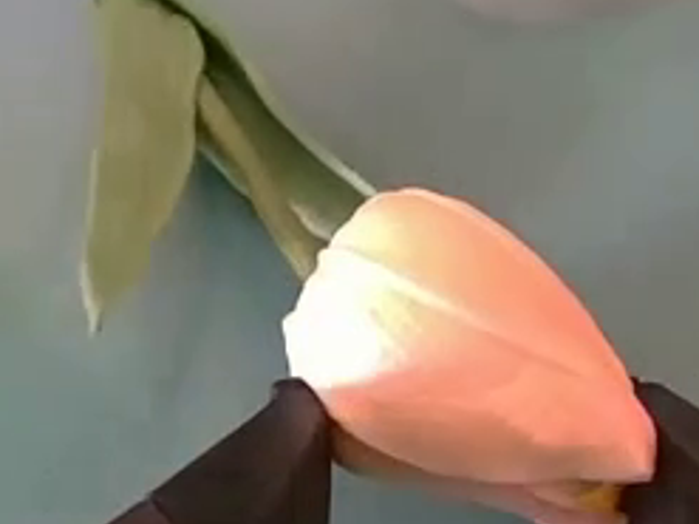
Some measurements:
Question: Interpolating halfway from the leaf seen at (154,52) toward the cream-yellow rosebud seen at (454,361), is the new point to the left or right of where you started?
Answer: Right

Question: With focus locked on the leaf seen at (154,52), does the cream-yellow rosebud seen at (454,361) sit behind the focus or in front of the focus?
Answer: In front of the focus

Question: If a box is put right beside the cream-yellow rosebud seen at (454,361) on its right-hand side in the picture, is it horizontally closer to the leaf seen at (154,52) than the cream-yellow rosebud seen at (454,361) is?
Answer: No

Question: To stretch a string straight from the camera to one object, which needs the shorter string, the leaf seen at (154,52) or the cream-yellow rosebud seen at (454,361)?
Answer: The cream-yellow rosebud

